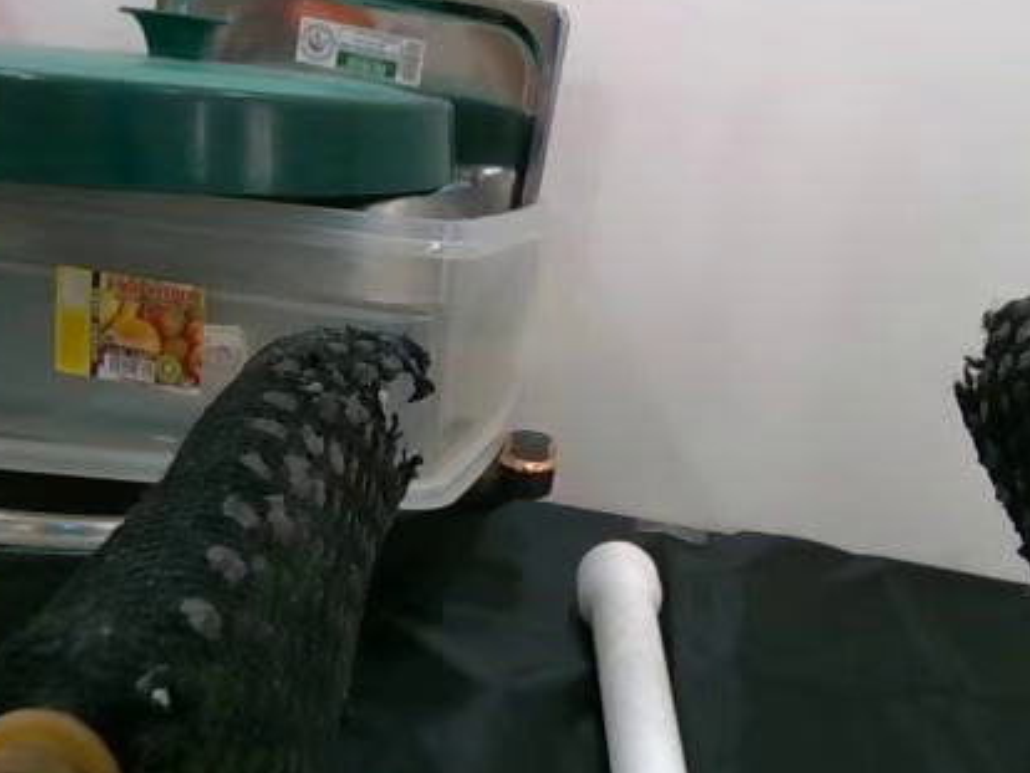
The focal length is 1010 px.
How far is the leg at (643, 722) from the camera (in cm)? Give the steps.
Actual span ≈ 3.4 cm
Edge pixels: (606, 728), (678, 717)
Span in the image = √((678 − 606)² + (728 − 717)²) = 73 px
Distance = focal length × actual span ÷ span in the image = 1010 × 3.4 ÷ 73 = 47.0 cm
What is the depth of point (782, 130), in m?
0.727
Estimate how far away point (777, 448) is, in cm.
76.1
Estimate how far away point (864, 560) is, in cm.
78.1
